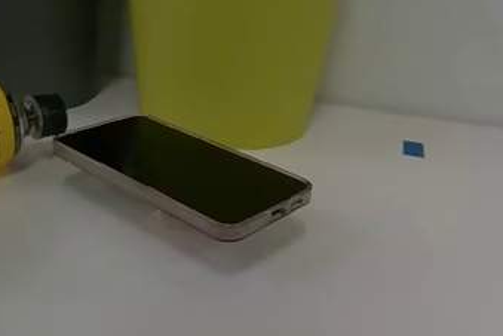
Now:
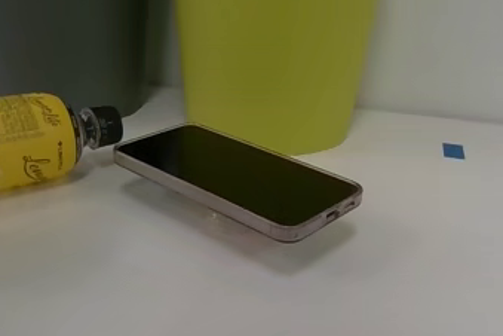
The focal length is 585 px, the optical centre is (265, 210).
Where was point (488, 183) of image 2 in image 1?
[446, 182]
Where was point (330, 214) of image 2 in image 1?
[275, 212]
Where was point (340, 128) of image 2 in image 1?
[298, 123]
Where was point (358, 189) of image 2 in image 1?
[307, 186]
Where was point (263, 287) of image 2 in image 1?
[204, 288]
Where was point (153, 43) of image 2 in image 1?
[109, 31]
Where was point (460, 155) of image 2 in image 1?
[420, 153]
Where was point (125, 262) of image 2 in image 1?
[59, 260]
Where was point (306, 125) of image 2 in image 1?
[262, 119]
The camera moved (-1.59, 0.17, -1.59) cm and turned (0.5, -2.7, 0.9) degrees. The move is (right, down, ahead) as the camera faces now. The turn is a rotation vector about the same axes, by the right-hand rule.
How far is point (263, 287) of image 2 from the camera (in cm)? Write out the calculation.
In image 1: (204, 288)
Lens distortion: small
With the camera's turn undone = (204, 288) rotated by (-0.5, 2.7, -0.9) degrees = (233, 294)
Disparity in x = 233 - 263 = -30 px
Pixels from centre = 233 - 265 = -32 px
Depth = (focal length × move right - pixels from centre × move ahead) / disparity = (585 × (-1.59) - (-32) × (-1.59)) / (-30) = (-930.15 - 50.88) / (-30) = -981.03 / (-30) = 32.7 cm
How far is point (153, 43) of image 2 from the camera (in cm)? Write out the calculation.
In image 1: (109, 31)
Lens distortion: small
With the camera's turn undone = (109, 31) rotated by (-0.5, 2.7, -0.9) degrees = (136, 41)
Disparity in x = 136 - 153 = -17 px
Pixels from centre = 136 - 265 = -129 px
Depth = (focal length × move right - pixels from centre × move ahead) / disparity = (585 × (-1.59) - (-129) × (-1.59)) / (-17) = (-930.15 - 205.11) / (-17) = -1135.26 / (-17) = 66.8 cm
